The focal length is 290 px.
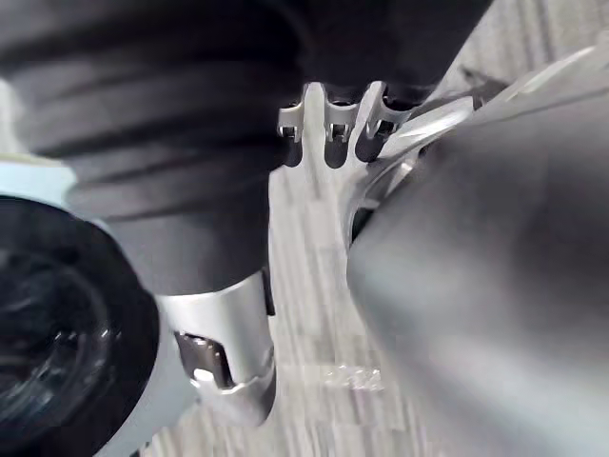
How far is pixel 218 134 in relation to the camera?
0.048m

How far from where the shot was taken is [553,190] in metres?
0.062

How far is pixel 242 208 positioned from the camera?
0.056 metres

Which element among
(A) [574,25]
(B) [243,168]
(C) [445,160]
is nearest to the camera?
(B) [243,168]

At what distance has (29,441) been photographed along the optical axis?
0.378 m

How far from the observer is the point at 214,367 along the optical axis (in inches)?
2.72

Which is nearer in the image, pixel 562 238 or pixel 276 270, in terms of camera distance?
pixel 562 238

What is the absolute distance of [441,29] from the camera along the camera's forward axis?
0.067 metres

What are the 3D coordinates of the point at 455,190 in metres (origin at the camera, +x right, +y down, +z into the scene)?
(0.047, -0.014, 0.085)

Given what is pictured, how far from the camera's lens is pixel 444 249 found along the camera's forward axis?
3.15 inches

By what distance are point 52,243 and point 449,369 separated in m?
0.553

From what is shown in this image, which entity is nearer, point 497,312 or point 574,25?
point 497,312

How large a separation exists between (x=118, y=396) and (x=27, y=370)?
0.139 meters

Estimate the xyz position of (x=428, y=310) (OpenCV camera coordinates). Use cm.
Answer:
(3.6, 1.9, 7.8)

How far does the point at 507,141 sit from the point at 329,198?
521 mm

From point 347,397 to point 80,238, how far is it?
0.630m

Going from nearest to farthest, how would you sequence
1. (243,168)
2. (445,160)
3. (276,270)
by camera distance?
(243,168)
(445,160)
(276,270)

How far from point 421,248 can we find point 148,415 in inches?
24.38

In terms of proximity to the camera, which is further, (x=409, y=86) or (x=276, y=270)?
(x=276, y=270)

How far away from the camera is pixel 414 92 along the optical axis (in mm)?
113

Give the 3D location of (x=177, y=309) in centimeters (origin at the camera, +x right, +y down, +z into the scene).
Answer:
(-2.6, 1.5, 6.2)

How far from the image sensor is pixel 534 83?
159mm

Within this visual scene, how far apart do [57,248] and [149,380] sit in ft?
0.918
